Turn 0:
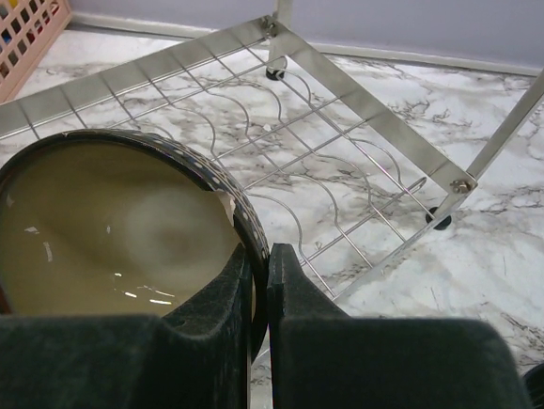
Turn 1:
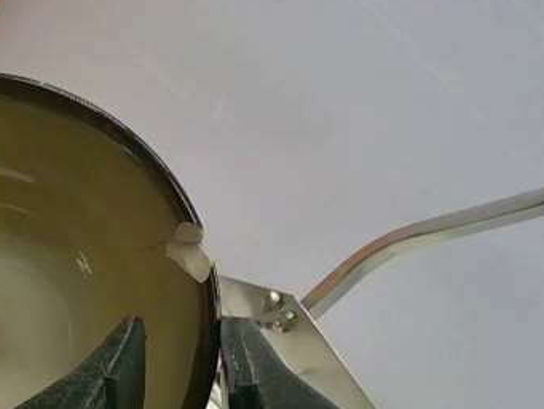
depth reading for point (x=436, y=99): 46 cm
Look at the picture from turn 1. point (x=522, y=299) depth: 51 cm
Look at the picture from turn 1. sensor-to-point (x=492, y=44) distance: 45 cm
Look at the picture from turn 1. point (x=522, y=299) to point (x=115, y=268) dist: 43 cm
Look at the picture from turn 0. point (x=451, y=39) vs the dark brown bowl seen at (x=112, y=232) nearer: the dark brown bowl seen at (x=112, y=232)
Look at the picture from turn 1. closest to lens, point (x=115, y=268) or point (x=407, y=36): point (x=115, y=268)
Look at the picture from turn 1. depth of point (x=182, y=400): 14 cm
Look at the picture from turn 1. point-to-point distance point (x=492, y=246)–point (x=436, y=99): 12 cm
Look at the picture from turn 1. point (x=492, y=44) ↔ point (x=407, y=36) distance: 6 cm
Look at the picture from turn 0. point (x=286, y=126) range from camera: 41 cm
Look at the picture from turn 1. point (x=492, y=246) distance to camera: 50 cm
